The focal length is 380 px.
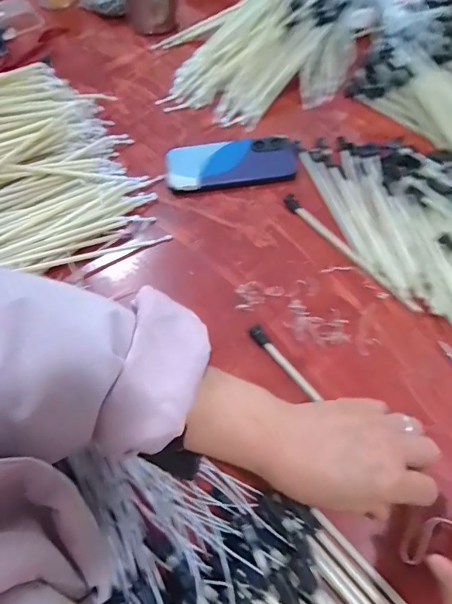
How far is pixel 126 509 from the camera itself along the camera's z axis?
0.313m

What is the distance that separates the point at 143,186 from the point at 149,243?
91mm

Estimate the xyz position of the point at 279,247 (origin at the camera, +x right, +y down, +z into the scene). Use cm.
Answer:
(6.3, -6.4, 45.0)

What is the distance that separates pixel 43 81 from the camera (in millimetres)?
508

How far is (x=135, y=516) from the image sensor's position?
311mm

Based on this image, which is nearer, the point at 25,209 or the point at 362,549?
the point at 362,549

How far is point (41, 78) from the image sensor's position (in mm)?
507

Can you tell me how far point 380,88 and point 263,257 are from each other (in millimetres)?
331

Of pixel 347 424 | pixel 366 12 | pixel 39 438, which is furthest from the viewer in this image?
pixel 366 12

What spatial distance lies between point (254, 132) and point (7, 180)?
328 mm

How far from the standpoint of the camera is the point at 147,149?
54.9 cm

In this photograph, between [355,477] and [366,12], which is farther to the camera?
[366,12]

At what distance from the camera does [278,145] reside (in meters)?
0.518

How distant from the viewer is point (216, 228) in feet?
1.514

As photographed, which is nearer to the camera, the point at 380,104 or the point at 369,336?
the point at 369,336

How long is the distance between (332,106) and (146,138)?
10.86 inches

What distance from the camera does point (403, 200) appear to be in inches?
17.18

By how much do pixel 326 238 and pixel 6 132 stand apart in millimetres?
400

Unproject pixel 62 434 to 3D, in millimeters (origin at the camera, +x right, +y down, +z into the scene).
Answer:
(-98, 79, 232)

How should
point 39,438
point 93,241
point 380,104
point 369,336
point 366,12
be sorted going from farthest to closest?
point 366,12, point 380,104, point 93,241, point 369,336, point 39,438

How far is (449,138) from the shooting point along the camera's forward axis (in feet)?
1.674

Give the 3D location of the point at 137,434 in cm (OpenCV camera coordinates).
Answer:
(-5.5, 8.2, 23.9)

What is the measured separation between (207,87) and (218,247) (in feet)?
0.966
